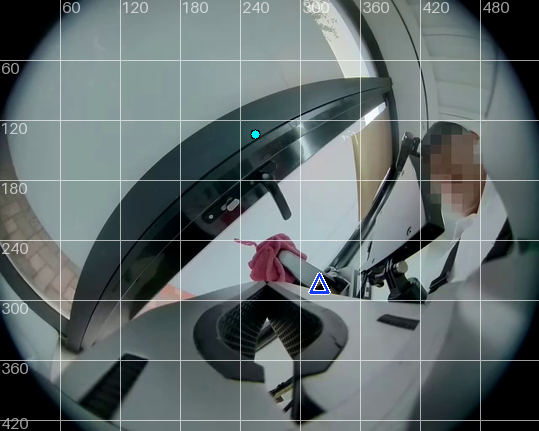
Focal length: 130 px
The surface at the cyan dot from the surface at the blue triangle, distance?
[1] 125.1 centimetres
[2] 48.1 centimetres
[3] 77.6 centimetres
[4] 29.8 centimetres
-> 4
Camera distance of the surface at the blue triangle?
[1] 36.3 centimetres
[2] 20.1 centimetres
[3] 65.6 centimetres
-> 2
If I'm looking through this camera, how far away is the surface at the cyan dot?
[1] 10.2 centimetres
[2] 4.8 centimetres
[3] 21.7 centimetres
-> 3
